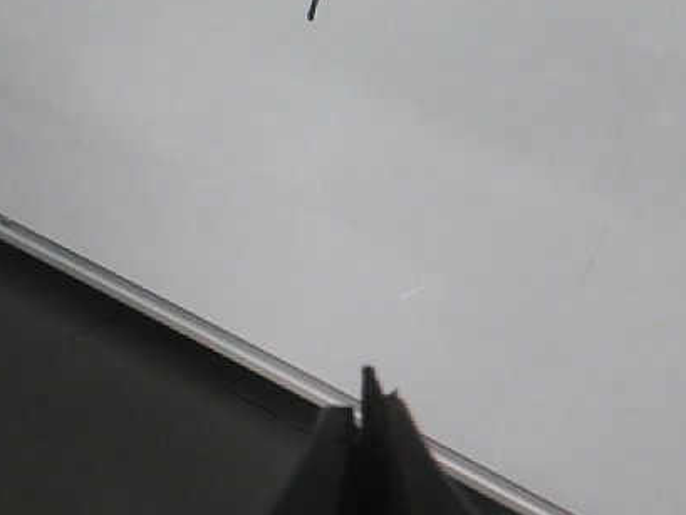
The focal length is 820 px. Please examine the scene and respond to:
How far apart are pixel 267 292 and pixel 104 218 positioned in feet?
0.39

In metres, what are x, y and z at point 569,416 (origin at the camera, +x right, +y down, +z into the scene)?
(0.129, 0.090, 0.471)

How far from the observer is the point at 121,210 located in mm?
530

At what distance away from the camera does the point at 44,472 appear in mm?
1166

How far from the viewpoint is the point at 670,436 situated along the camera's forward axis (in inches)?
17.83

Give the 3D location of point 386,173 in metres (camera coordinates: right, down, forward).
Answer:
(0.024, -0.046, 0.454)

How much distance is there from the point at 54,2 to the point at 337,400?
0.964 feet

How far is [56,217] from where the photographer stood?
1.804ft

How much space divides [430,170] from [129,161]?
0.19m

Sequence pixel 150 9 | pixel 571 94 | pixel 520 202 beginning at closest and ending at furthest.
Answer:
pixel 571 94 < pixel 520 202 < pixel 150 9

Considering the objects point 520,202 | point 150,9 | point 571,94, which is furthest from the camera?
point 150,9

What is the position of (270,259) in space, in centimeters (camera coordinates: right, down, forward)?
(-4.4, 0.1, 50.4)

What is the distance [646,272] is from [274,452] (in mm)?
861

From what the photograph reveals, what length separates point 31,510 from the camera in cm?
114.0

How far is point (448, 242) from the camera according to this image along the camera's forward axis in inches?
17.98

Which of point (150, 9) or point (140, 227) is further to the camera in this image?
point (140, 227)

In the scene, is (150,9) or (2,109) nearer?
(150,9)

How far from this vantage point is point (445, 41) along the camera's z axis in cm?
41.4

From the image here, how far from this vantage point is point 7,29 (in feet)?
1.66

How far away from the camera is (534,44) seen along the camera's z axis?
39.9 cm

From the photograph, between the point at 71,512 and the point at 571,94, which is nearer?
the point at 571,94

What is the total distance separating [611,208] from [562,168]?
32 millimetres

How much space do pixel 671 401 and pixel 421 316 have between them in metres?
0.14
